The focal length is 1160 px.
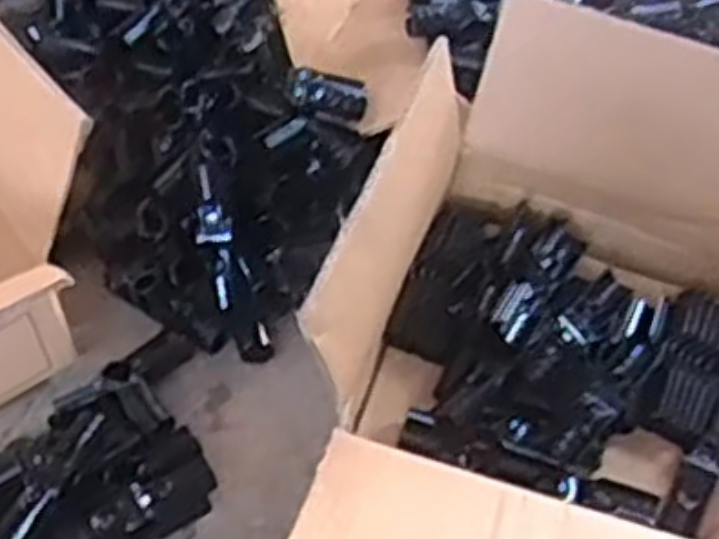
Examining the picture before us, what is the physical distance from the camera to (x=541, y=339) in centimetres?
94.7

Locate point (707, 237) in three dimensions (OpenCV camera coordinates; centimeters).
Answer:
(30.5, -2.8, 100.5)

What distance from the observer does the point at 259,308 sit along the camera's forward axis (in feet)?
3.36

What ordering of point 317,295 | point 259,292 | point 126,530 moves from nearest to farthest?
1. point 317,295
2. point 126,530
3. point 259,292

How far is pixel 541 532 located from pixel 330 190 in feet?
1.32

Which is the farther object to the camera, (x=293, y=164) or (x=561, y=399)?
(x=293, y=164)

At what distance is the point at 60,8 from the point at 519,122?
1.726ft

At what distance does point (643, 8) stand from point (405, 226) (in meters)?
0.40

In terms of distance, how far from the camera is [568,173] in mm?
1022

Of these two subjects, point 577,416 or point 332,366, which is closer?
point 332,366

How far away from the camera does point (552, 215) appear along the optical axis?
3.320 feet

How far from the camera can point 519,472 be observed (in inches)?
35.97

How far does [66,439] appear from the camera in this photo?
3.048 ft

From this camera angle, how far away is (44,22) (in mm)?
1226

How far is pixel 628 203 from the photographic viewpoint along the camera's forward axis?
1019 mm

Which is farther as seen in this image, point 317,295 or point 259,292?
point 259,292

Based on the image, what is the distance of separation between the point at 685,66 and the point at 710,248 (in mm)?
168

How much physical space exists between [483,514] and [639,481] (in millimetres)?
181

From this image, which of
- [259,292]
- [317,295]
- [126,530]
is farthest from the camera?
[259,292]

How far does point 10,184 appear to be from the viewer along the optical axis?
90.2 centimetres

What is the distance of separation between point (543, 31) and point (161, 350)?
1.390 ft

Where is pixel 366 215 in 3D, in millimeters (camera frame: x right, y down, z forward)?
(5, -37, 796)

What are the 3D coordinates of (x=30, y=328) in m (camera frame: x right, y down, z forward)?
(-0.261, 0.047, 0.925)
